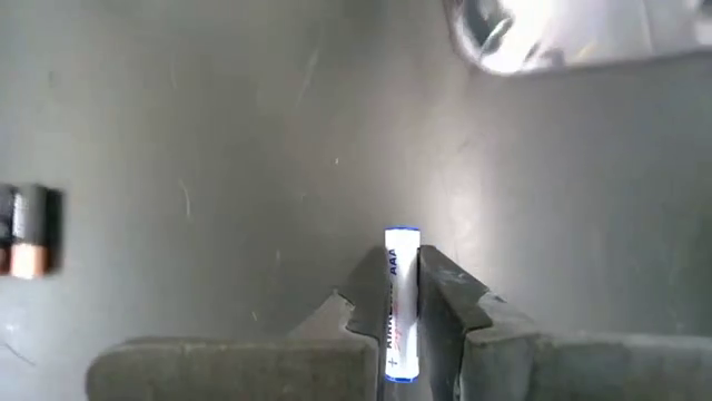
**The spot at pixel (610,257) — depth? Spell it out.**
one hundred sixty-four millimetres

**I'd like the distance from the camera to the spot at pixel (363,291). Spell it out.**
seventy-five millimetres

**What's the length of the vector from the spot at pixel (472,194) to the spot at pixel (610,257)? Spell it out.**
sixty-eight millimetres

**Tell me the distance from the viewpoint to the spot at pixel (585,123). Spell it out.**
one hundred seventy-nine millimetres

